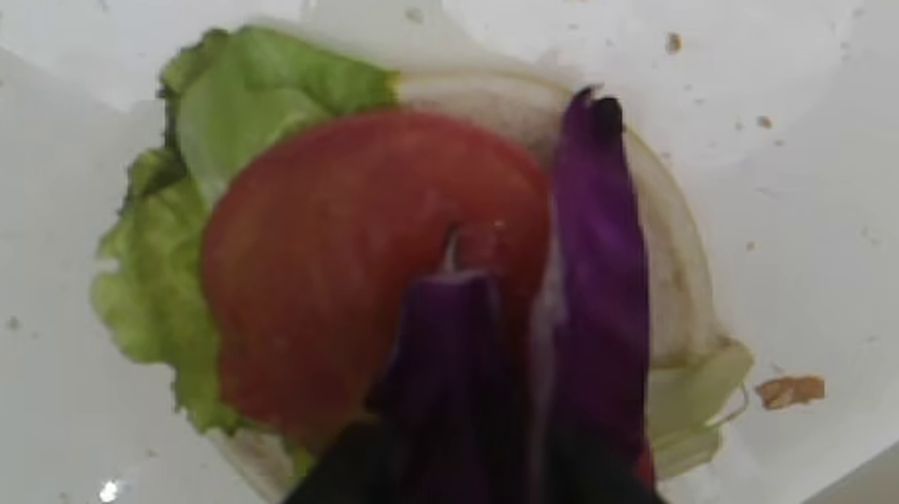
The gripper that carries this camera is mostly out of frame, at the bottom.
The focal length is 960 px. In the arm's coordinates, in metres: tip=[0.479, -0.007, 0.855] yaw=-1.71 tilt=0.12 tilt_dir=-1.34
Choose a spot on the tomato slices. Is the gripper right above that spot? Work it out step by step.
Tomato slices: pixel (356, 269)
Where the gripper would land: (466, 467)
Gap right in the picture: about -0.013 m
Gap up in the picture: about 0.023 m
Picture right, in the arm's axes = (cos(yaw), sin(yaw)) = (cos(-1.71), sin(-1.71)) = (-0.139, -0.990)
Picture up, in the arm's axes = (-sin(yaw), cos(yaw)) = (0.990, -0.139)
Move = gap right * picture right + gap up * picture up = -0.013 * (-0.139, -0.990) + 0.023 * (0.990, -0.139) = (0.025, 0.010) m
Goal = tip + move = (0.479, -0.007) + (0.025, 0.010) = (0.504, 0.003) m
Distance to move = sqrt(0.025^2 + 0.010^2) = 0.027 m
Lined up (within 0.02 m)? 0.027 >= 0.02, so no
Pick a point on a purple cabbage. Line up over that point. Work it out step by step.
Purple cabbage: pixel (515, 418)
Where the gripper would land: (466, 467)
Gap right in the picture: about 0.007 m
Gap up in the picture: about 0.005 m
Picture right, in the arm's axes = (cos(yaw), sin(yaw)) = (cos(-1.71), sin(-1.71)) = (-0.139, -0.990)
Picture up, in the arm's axes = (-sin(yaw), cos(yaw)) = (0.990, -0.139)
Move = gap right * picture right + gap up * picture up = 0.007 * (-0.139, -0.990) + 0.005 * (0.990, -0.139) = (0.004, -0.008) m
Goal = tip + move = (0.479, -0.007) + (0.004, -0.008) = (0.483, -0.015) m
Distance to move = sqrt(0.004^2 + (-0.008)^2) = 0.009 m
Lined up to begin with (within 0.02 m)? 0.009 < 0.02, so yes
